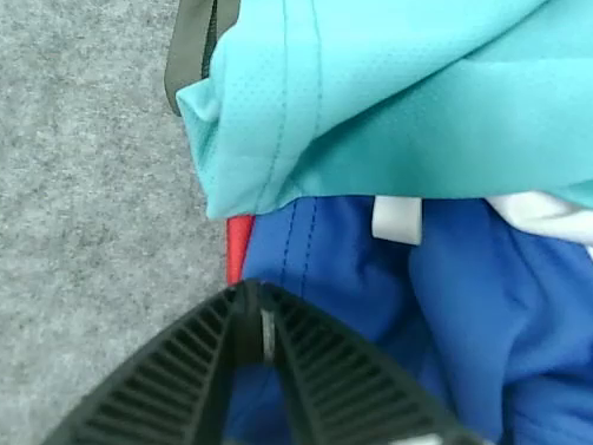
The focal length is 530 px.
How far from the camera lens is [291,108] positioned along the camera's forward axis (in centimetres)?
10.5

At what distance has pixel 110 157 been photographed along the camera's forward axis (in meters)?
0.162

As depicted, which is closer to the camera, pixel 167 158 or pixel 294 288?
pixel 294 288

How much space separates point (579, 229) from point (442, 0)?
61mm

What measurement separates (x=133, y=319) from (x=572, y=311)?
0.113 meters

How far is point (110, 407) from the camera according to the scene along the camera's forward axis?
8.9cm

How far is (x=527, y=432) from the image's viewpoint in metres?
0.124

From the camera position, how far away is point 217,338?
0.111 metres

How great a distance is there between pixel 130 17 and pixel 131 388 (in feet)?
0.438

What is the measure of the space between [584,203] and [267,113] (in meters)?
0.073

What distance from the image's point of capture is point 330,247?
0.140 m

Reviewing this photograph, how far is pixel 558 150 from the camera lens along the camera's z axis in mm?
104

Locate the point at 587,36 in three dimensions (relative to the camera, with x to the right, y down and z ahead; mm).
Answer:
(59, -38, 108)

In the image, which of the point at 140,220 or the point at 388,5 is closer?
the point at 388,5

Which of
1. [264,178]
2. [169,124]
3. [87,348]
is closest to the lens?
[264,178]

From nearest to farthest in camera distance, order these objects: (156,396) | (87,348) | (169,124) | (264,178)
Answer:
(156,396)
(264,178)
(87,348)
(169,124)

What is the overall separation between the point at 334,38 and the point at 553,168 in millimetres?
50

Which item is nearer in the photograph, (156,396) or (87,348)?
(156,396)

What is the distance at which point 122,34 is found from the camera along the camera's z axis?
17.6cm

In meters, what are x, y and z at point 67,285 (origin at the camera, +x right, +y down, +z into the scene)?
(-0.064, 0.017, 0.149)

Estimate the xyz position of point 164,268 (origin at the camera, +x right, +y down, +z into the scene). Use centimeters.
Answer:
(-3.8, 1.3, 15.5)

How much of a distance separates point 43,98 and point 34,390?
86 mm

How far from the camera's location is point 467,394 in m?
0.126
